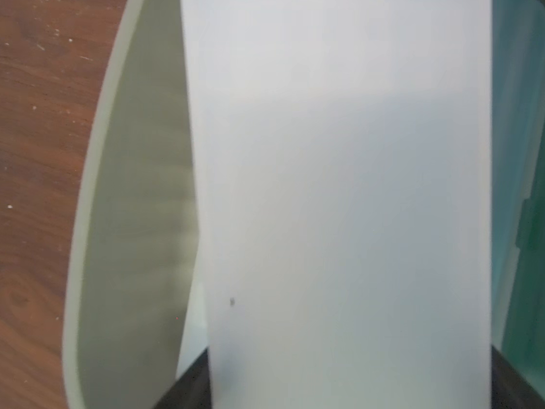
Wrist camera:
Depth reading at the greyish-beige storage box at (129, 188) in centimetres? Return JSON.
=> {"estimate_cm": 16.9}
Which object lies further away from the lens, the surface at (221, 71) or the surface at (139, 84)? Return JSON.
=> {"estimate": "surface at (139, 84)"}
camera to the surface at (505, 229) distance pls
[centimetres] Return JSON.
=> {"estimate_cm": 12.4}
